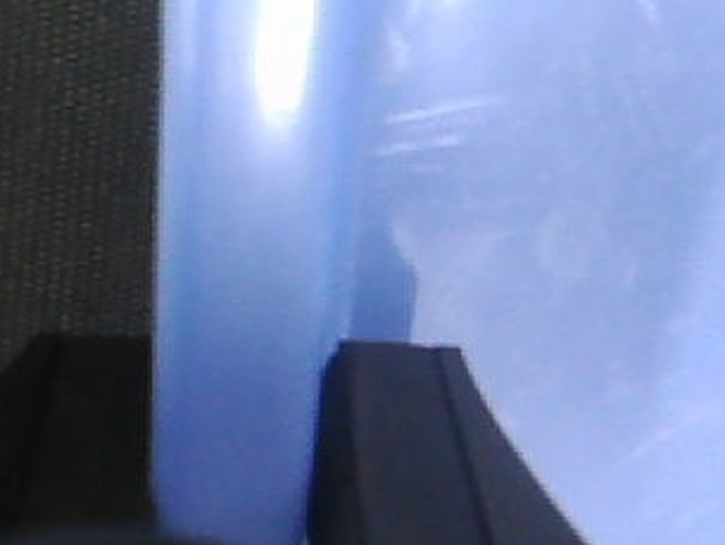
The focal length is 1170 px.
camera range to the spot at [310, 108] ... 10.1 centimeters.
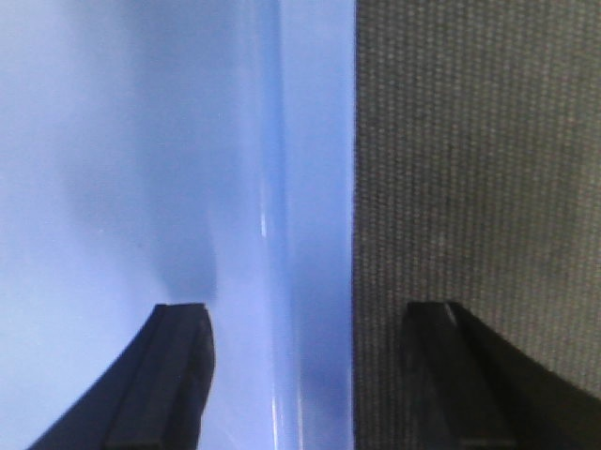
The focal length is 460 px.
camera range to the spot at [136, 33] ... 11.4 centimeters.
